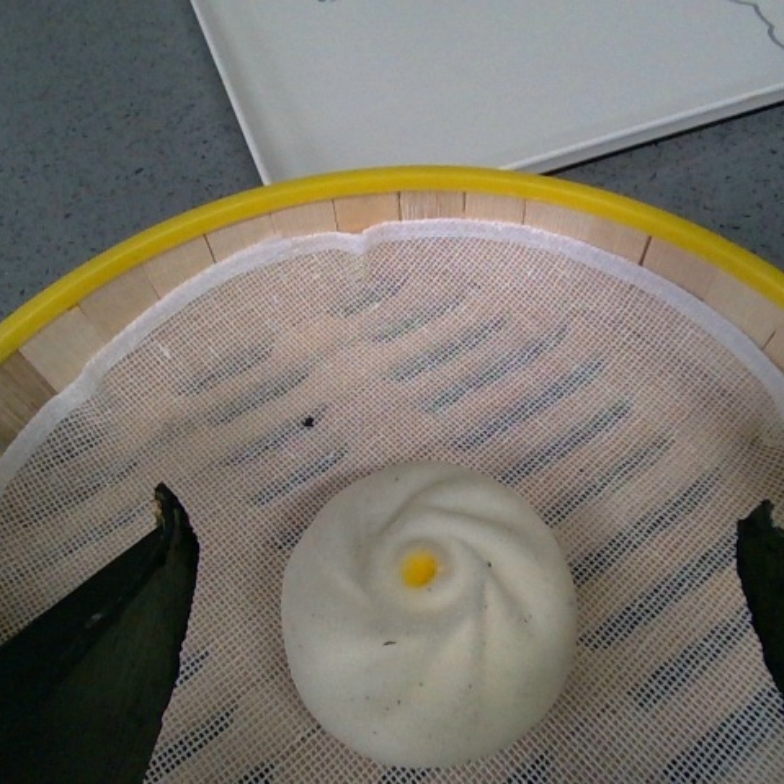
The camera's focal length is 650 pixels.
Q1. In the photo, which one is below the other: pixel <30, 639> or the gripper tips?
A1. pixel <30, 639>

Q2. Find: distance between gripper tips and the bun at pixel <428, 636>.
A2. around 1.9 cm

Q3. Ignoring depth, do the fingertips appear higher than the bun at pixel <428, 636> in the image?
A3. yes

